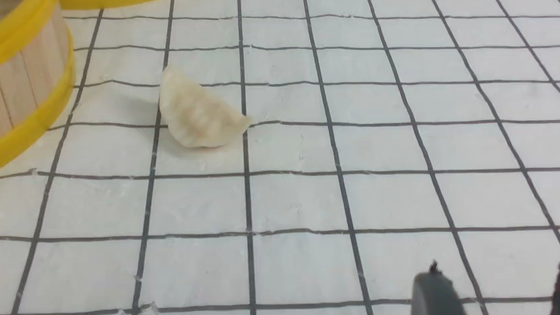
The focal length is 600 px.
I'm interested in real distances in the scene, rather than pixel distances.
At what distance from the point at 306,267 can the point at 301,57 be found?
0.170 m

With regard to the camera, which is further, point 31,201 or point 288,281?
point 31,201

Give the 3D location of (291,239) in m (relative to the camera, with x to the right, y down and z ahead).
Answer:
(0.005, 0.038, 0.279)

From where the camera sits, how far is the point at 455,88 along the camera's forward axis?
373 mm

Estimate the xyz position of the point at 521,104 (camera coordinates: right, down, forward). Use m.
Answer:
(0.142, -0.031, 0.363)

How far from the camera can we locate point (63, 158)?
314mm

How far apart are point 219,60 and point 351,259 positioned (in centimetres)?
17.3

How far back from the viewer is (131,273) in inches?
10.28

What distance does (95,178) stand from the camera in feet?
0.999

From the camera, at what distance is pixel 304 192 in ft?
0.989

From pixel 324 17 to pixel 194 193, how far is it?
0.634ft

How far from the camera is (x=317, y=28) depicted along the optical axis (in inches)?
16.55

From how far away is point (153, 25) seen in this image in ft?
1.365

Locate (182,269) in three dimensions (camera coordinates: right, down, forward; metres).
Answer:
(-0.043, 0.049, 0.264)

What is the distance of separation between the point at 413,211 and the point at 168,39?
20.5 centimetres

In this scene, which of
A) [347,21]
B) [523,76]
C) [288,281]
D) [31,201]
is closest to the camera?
[288,281]

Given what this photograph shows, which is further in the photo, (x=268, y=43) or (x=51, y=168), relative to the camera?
(x=268, y=43)

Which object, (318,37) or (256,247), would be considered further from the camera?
(318,37)

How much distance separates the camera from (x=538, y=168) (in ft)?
1.053

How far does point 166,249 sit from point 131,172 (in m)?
0.055

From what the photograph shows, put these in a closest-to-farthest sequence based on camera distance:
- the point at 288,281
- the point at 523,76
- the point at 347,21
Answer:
the point at 288,281
the point at 523,76
the point at 347,21

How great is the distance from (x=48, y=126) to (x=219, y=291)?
0.146 metres

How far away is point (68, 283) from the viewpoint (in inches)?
10.09
